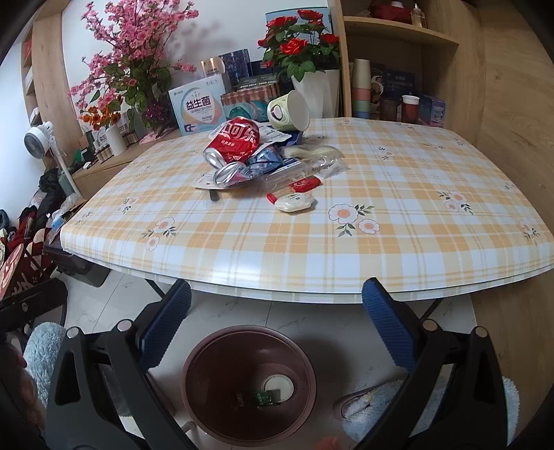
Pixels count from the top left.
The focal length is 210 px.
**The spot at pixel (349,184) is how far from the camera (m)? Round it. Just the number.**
0.32

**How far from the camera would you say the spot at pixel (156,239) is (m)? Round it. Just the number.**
0.28

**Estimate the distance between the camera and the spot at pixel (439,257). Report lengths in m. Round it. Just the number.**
0.19

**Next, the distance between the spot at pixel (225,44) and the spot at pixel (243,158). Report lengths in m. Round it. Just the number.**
0.92

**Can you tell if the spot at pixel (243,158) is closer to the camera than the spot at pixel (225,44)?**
Yes.

